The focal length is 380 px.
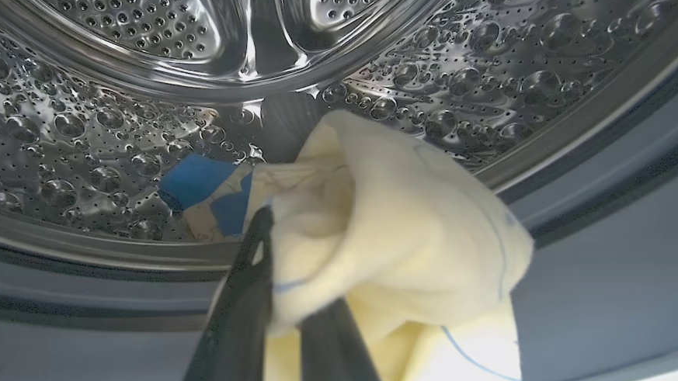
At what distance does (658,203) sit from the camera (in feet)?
0.506

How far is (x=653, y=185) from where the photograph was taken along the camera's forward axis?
0.156m

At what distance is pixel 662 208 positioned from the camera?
0.503ft

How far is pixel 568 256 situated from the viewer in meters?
0.172

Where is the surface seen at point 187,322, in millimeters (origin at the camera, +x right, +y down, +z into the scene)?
(-73, 65, 181)

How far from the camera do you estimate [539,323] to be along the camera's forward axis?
6.81 inches

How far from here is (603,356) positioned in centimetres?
16.0

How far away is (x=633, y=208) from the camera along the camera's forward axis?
0.160 metres

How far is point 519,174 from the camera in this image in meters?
0.195

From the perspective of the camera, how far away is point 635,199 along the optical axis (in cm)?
16.0
